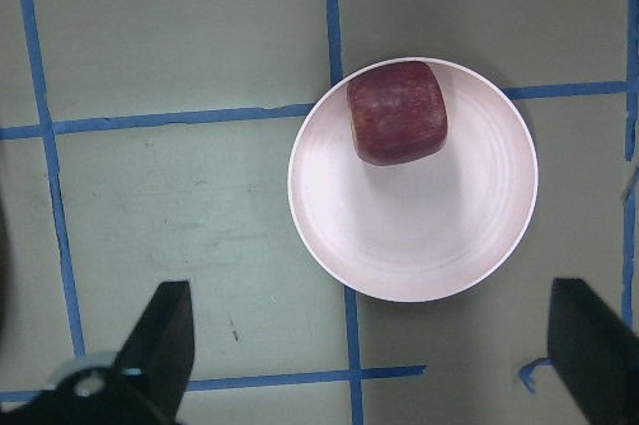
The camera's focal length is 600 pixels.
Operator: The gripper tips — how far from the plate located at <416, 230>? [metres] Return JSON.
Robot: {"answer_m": 0.345}
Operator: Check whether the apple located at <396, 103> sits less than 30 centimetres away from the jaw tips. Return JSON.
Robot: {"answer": true}
